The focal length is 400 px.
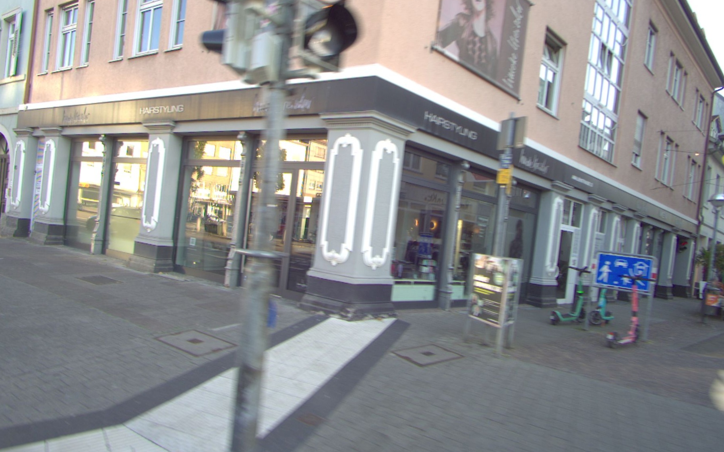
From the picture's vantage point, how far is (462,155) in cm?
795

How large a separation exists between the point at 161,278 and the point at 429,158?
5962 millimetres

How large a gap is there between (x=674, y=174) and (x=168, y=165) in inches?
806

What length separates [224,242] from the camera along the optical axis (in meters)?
10.6

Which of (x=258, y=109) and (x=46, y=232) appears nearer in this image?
(x=258, y=109)

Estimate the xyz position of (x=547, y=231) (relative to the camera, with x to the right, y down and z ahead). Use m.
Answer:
(4.91, 0.15, 10.54)

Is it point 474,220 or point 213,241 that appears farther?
point 213,241

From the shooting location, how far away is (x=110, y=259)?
9.71 m

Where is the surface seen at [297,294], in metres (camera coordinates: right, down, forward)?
(-1.17, 1.21, 7.22)

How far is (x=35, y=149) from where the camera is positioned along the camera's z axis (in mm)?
12226

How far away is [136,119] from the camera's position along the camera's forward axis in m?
9.42

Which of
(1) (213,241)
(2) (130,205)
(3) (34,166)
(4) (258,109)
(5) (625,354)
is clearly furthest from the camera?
(2) (130,205)

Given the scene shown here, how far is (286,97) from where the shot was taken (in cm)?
222

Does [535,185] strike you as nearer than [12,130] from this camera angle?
Yes

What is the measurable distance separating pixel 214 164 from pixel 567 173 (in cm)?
888

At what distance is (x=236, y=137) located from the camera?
8.22 m

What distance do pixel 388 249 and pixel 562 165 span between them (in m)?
6.61

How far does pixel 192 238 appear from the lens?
29.0 feet

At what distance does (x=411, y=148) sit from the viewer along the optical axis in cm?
739

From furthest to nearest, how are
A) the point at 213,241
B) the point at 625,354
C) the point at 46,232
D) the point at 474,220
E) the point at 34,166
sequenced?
the point at 34,166 → the point at 46,232 → the point at 213,241 → the point at 474,220 → the point at 625,354

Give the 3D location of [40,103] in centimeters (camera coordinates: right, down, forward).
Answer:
(-944, -345, 1173)

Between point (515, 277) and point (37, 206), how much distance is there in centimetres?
1373

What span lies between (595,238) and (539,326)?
21.2 ft
